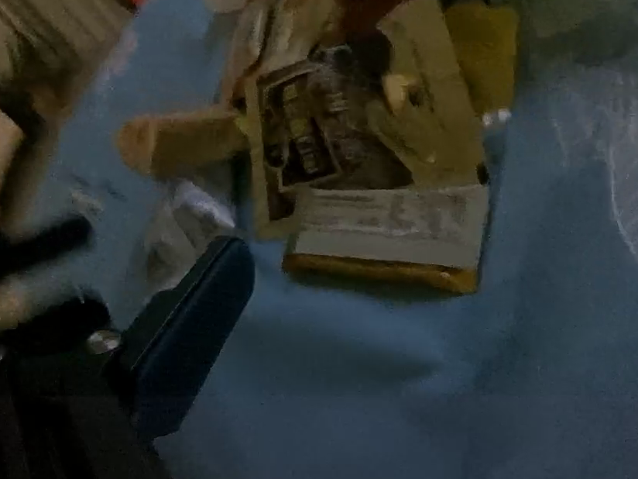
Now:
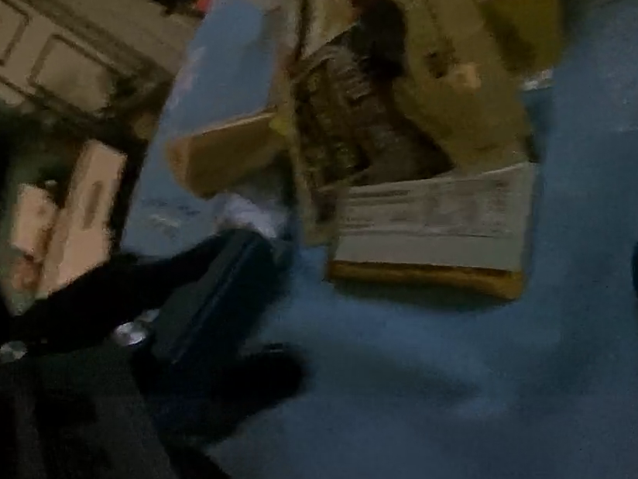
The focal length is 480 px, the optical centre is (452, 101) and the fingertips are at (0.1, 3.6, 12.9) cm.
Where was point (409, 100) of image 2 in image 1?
[381, 121]
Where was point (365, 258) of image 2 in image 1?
[328, 252]
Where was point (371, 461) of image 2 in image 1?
[324, 435]
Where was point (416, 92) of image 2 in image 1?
[389, 115]
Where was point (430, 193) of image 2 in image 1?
[394, 202]
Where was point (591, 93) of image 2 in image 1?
[539, 136]
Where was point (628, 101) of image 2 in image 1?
[569, 145]
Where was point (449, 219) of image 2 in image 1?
[412, 224]
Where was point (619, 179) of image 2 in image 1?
[559, 204]
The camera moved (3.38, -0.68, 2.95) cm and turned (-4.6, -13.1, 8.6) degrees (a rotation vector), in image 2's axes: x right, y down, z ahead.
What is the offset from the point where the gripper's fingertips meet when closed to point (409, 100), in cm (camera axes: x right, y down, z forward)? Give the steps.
Same point in image 1: (381, 121)
Lens distortion: small
Corrected for the turn = (381, 121) rotated by (4.6, 13.1, -8.6) degrees = (492, 85)
Parallax in x = 492 - 409 = 83 px
Pixels from centre = 492 - 452 = 40 px
Depth = (focal length · move right - pixels from centre · move ahead) / parallax = (480 · 3.38 - 40 · 2.95) / 83 = (1622.4 - 118) / 83 = 1504.4 / 83 = 18.1 cm
Right of the camera = (x - centre x) · depth / focal length = (409 - 452) · 18.1 / 480 = -1.6 cm
Down from the camera = (y - centre y) · depth / focal length = (100 - 101) · 18.1 / 480 = 0.0 cm
From the fingertips = (right, down, depth) - fingertips = (-1.6, 0.0, 18.1) - (0.1, 3.6, 12.9) = (-1.7, -3.6, 5.2) cm
Between the fingers? no
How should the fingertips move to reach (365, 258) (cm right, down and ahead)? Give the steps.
Same point in image 1: (328, 252)
Lens distortion: small
Corrected for the turn = (328, 252) rotated by (4.6, 13.1, -8.6) degrees = (461, 215)
Parallax in x = 461 - 365 = 96 px
Pixels from centre = 461 - 452 = 9 px
Depth = (focal length · move right - pixels from centre · move ahead) / parallax = (480 · 3.38 - 9 · 2.95) / 96 = (1622.4 - 26.55) / 96 = 1595.85 / 96 = 16.6 cm
Right of the camera ≈ -3.2 cm
Down from the camera ≈ 5.7 cm
From the fingertips = (right, down, depth) - fingertips = (-3.2, 5.7, 16.6) - (0.1, 3.6, 12.9) = (-3.3, 2.1, 3.7) cm
Between the fingers? no
